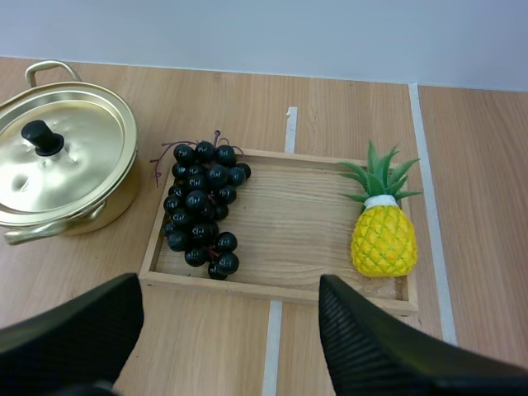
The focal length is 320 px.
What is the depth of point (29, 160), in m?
0.30
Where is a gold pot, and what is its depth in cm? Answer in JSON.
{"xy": [70, 176], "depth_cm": 29.8}
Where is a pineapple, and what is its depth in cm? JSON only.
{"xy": [384, 247], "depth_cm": 27.3}
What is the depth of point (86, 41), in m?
0.44
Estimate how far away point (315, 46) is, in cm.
41.0
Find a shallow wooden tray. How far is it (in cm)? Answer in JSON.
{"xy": [290, 219], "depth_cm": 34.7}
